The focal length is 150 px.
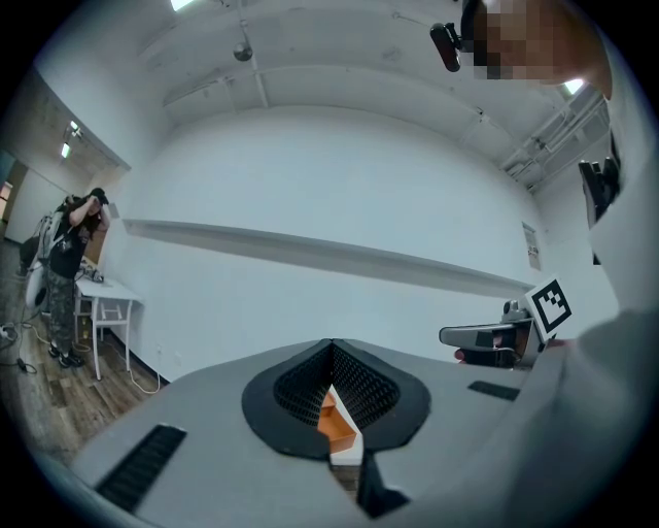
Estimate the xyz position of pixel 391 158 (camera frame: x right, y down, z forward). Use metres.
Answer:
(0.511, -0.898, 1.120)

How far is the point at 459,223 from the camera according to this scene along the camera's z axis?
1019mm

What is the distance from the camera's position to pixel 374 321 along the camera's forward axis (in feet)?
3.297

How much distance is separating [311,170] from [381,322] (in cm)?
120.7

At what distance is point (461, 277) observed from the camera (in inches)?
43.29

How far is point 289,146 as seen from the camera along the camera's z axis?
1.112 m

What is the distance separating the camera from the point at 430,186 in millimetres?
1078

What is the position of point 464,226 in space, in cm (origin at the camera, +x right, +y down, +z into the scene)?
(108.5, -30.9, 101.8)

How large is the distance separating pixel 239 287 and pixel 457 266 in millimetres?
1603

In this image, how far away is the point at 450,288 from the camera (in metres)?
1.075

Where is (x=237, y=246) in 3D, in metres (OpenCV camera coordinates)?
(-0.723, -0.133, 1.086)

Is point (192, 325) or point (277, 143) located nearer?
point (192, 325)

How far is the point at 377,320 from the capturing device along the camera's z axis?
1006 millimetres

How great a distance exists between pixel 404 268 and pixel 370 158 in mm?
926

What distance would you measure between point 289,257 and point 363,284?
0.555m

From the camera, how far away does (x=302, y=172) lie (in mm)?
1050

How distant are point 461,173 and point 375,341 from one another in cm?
176.0

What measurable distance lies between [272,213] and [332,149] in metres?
0.751

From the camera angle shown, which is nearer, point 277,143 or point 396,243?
point 396,243

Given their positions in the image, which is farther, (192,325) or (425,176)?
(425,176)

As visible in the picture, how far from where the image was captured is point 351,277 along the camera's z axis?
1066mm
